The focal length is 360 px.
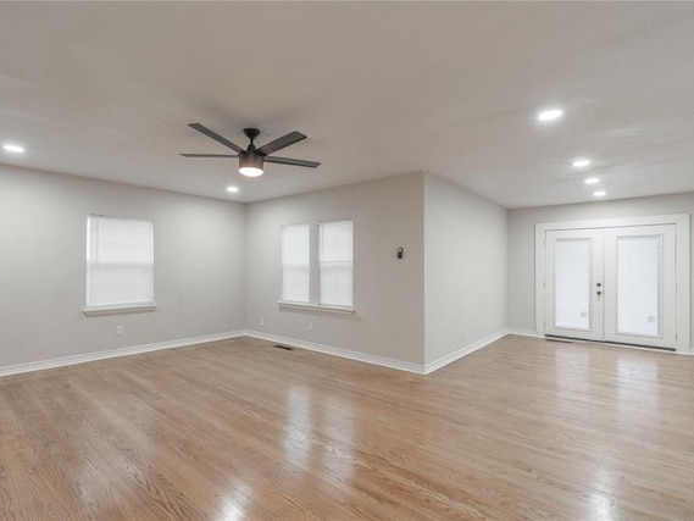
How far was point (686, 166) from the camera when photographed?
4512mm

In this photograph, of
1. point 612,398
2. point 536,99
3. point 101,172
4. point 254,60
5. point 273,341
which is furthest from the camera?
point 273,341

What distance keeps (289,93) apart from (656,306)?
23.2ft

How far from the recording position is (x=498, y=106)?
2829mm

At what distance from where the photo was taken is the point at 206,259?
6495 millimetres

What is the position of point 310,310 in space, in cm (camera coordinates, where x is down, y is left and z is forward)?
(85, 63, 603)

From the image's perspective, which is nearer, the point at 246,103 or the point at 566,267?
the point at 246,103

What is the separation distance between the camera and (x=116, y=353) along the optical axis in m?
5.27

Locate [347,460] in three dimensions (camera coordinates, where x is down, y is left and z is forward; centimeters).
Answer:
(145, 1, 258)

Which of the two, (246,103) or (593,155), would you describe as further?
(593,155)

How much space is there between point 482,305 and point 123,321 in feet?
19.5

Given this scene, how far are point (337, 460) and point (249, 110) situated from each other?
9.05 ft

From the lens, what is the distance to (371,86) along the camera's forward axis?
249 cm

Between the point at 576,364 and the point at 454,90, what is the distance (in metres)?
4.60

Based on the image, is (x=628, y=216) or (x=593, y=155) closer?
(x=593, y=155)

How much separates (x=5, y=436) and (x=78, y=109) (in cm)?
273

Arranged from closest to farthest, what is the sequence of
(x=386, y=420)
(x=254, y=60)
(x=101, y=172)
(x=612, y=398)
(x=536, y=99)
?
(x=254, y=60) → (x=536, y=99) → (x=386, y=420) → (x=612, y=398) → (x=101, y=172)

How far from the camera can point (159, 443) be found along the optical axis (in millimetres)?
2758

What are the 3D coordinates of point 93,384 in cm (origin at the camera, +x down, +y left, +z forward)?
(145, 296, 402)

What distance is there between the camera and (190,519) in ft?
6.39

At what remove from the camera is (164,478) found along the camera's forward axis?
231 centimetres

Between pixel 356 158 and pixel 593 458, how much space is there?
3.47 m

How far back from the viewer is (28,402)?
349cm
